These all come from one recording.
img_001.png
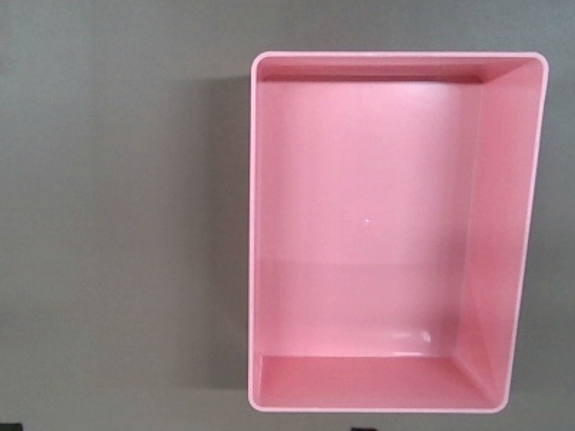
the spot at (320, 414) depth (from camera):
62 cm
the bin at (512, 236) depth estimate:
51 cm
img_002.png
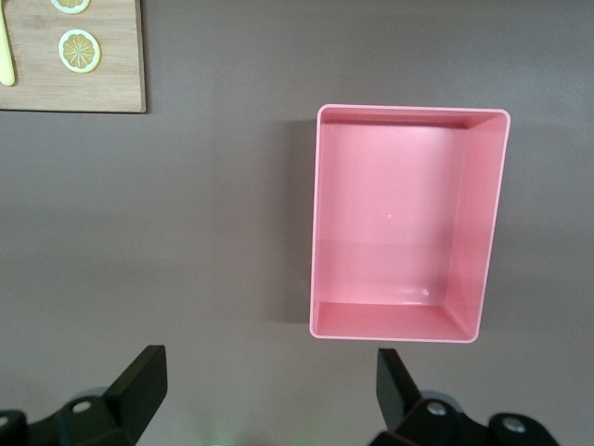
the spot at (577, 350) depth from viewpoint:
61 cm
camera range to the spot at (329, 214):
57 cm
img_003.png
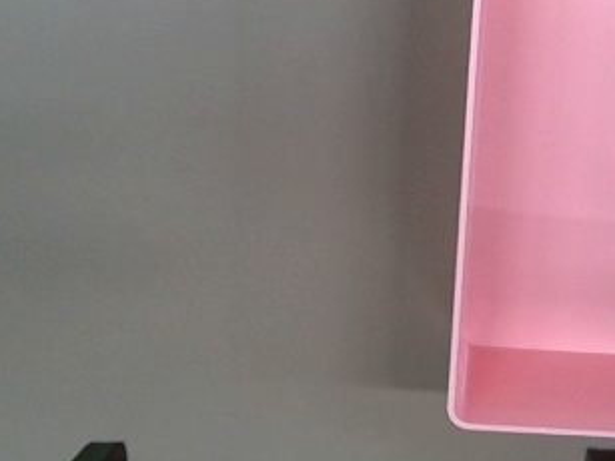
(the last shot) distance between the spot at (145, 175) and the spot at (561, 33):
32 cm
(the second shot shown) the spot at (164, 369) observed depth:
15 cm
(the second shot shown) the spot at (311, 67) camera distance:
53 cm
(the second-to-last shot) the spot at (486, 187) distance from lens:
49 cm
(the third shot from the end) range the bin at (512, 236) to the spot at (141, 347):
39 cm
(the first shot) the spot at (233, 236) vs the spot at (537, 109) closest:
the spot at (537, 109)
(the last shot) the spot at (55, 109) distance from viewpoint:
58 cm
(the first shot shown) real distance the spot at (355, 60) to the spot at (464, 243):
24 cm
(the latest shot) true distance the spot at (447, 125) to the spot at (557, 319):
17 cm
